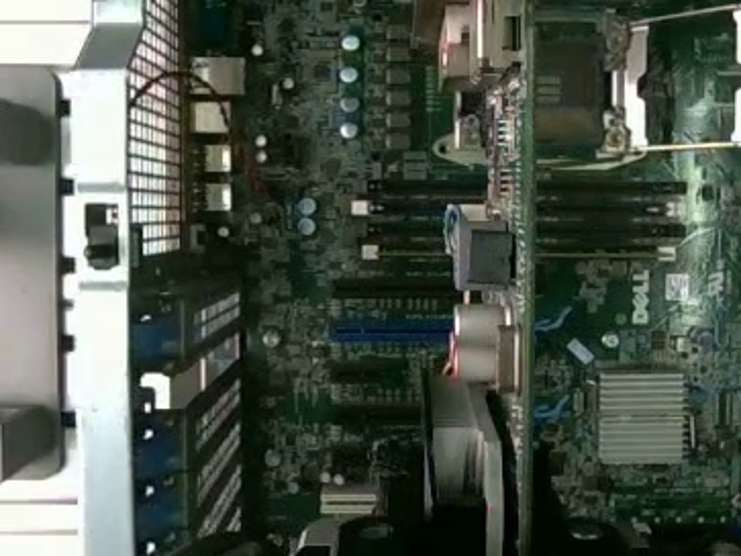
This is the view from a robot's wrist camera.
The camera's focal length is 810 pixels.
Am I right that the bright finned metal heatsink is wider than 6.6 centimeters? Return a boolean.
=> false
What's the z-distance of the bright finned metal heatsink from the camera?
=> ~38.9 centimeters
